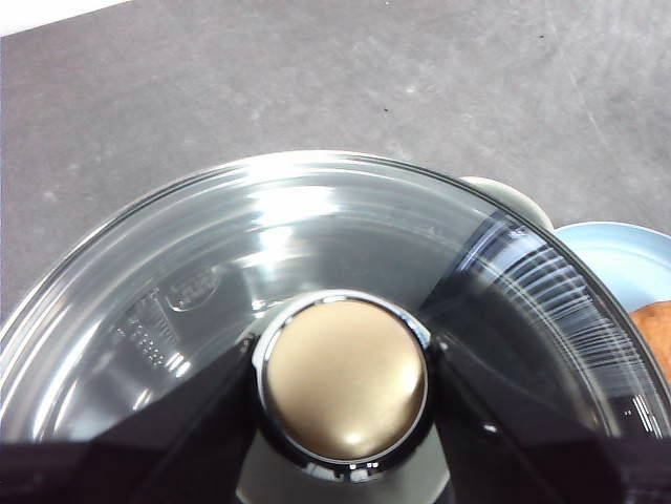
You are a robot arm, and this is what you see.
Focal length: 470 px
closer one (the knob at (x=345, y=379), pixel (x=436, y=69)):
the knob at (x=345, y=379)
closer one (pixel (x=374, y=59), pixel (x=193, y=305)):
pixel (x=193, y=305)
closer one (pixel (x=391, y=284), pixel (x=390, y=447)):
pixel (x=390, y=447)
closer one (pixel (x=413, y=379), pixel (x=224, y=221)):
pixel (x=413, y=379)
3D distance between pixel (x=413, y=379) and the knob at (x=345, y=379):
1.6 centimeters
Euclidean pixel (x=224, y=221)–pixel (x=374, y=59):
37.6 centimeters
